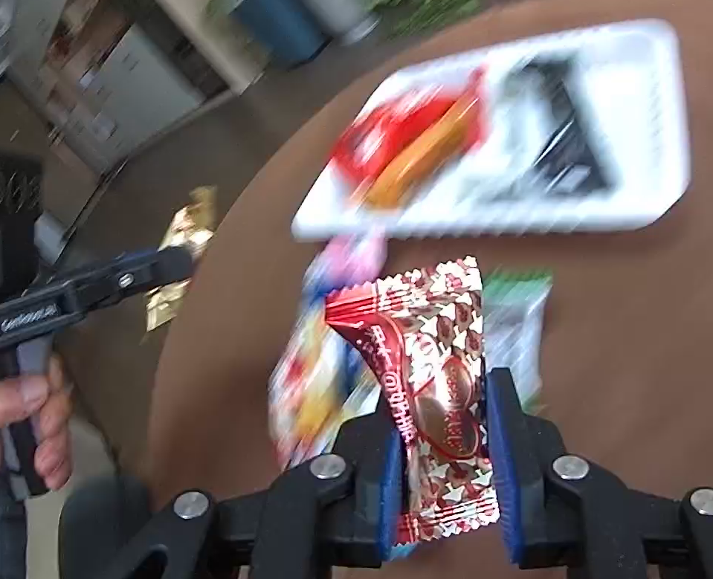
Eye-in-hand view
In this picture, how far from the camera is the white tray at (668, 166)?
Maybe 18.5 cm.
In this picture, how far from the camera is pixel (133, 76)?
Maybe 319.9 cm.
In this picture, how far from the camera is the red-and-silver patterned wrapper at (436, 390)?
Maybe 10.6 cm.
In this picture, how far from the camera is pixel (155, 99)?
Maybe 337.4 cm.
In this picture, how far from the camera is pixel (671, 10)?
Maybe 28.0 cm.
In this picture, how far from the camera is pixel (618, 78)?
Maybe 27.5 cm.
